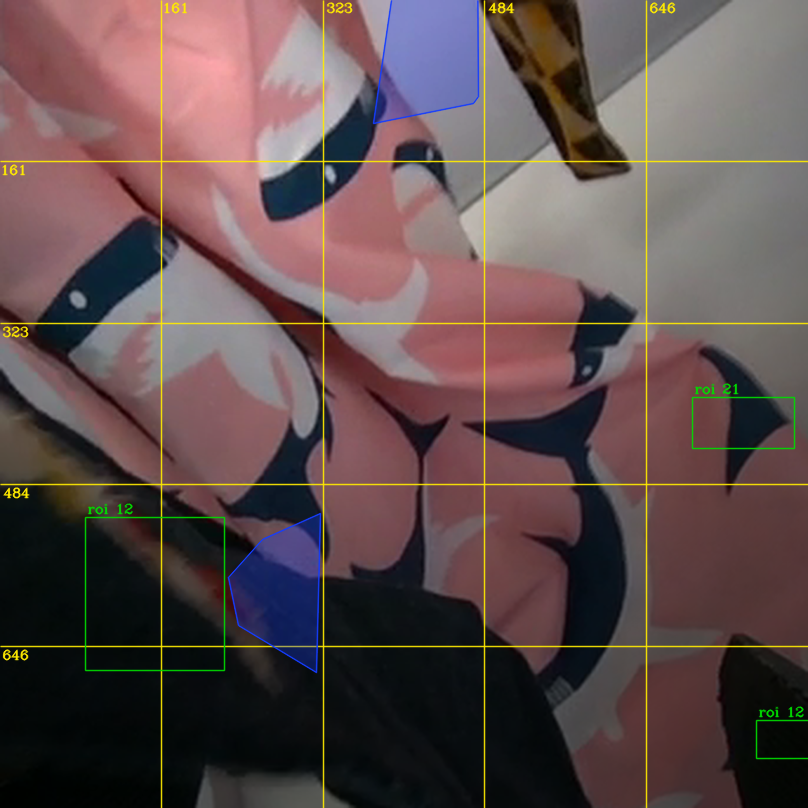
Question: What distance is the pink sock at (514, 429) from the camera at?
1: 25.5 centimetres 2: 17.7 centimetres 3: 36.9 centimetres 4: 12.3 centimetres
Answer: 3: 36.9 centimetres

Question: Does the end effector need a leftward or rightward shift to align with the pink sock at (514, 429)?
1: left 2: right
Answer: 2: right

